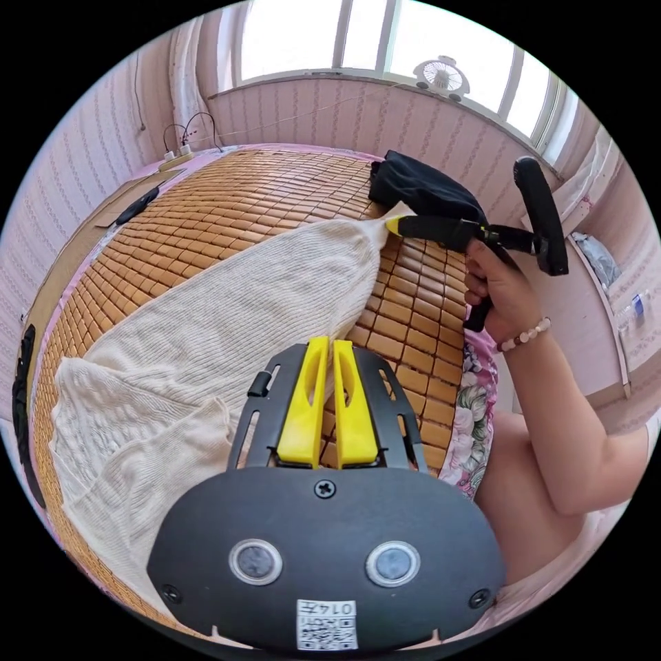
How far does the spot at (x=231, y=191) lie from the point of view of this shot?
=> The spot at (x=231, y=191) sits about 34 centimeters away.
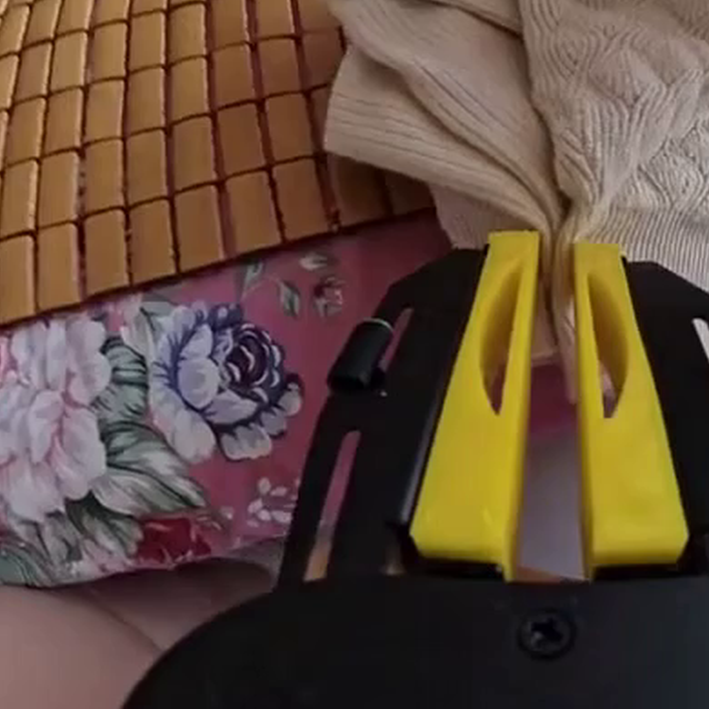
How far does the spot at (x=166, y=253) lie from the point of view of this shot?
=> The spot at (x=166, y=253) sits about 24 centimeters away.
